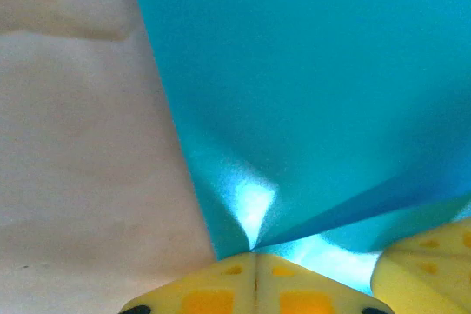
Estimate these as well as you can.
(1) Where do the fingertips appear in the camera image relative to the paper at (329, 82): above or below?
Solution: Below.
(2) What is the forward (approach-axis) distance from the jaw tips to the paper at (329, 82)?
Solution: 0.008m.
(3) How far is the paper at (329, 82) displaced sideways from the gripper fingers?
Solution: 0.017m right.
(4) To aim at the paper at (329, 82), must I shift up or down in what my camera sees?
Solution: Up.
